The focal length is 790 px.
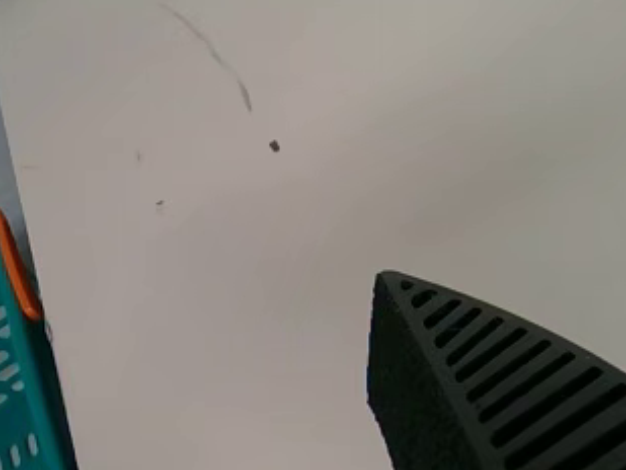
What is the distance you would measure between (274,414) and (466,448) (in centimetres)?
20.4

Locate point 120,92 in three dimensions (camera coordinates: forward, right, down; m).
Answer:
(0.402, -0.099, -0.073)

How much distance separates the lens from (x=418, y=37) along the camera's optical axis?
0.349 m

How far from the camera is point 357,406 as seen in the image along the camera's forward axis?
0.282 metres

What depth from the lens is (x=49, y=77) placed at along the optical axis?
0.428 m

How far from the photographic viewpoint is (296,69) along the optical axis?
36.5 cm

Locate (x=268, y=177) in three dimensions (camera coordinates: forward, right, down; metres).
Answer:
(0.342, -0.020, -0.024)

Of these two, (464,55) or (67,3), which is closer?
(464,55)

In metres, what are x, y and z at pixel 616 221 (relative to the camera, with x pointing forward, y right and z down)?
(0.283, 0.101, -0.004)

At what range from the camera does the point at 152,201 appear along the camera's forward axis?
1.181ft

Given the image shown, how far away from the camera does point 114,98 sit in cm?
40.1

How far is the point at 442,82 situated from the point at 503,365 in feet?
0.799

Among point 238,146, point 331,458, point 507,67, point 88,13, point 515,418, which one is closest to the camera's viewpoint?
point 515,418

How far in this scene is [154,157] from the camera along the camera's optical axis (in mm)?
372

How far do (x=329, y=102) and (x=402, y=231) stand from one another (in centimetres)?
7.5

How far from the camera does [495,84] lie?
325mm

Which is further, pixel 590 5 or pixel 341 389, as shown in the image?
pixel 590 5

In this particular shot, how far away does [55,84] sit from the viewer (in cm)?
42.3

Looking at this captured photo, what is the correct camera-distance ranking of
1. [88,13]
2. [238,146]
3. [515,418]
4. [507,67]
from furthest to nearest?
1. [88,13]
2. [238,146]
3. [507,67]
4. [515,418]

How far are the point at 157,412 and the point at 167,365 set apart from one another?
0.020 meters

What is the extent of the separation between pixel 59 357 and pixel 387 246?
0.496 feet

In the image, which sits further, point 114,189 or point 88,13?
point 88,13
